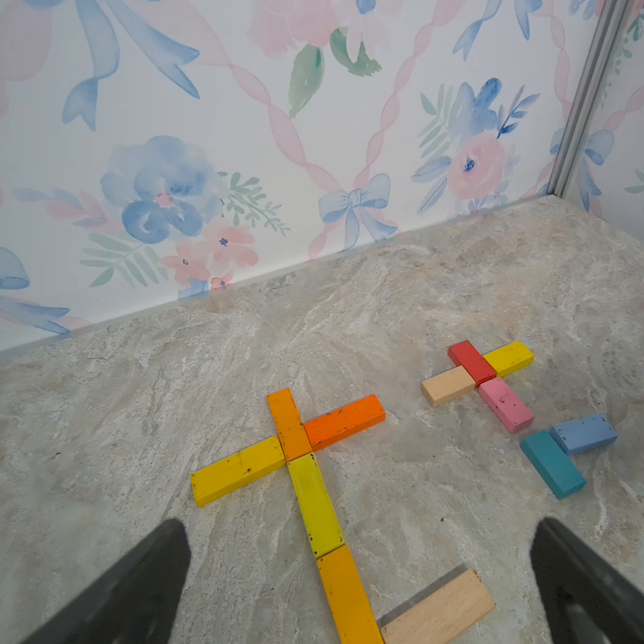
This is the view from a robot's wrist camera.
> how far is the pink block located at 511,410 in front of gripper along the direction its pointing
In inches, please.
10 in
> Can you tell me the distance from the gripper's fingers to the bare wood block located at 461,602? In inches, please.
10 in
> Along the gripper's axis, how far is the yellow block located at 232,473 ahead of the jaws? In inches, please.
8 in
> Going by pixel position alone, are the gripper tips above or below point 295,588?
above
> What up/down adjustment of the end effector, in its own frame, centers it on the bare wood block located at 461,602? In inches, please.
down by 9 in
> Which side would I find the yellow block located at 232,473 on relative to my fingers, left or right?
left
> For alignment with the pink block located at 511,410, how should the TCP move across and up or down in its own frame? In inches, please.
right by 7 in; down by 7 in
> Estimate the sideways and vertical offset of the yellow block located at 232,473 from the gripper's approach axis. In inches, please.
left by 5 in; down by 8 in
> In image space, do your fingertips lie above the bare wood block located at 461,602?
yes
